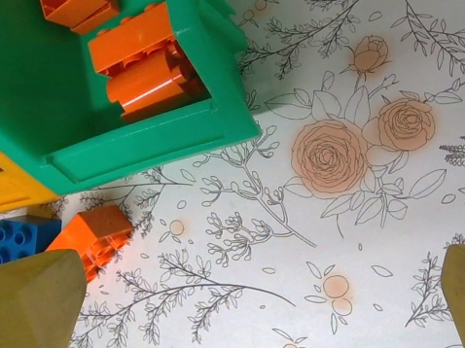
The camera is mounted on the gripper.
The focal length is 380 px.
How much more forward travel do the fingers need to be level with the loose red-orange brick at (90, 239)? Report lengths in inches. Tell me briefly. Roughly 3.4 inches ahead of the tips.
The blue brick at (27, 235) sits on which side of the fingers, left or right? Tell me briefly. Hmm, left.
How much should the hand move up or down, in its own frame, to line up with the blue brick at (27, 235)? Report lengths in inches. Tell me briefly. You'd move 3.5 inches down.
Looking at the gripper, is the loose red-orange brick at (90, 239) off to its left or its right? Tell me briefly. Left.
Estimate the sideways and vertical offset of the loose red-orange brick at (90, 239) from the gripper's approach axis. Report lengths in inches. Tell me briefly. Go 3.5 inches left and 2.8 inches down.
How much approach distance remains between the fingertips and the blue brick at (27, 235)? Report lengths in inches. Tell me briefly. Approximately 4.3 inches.
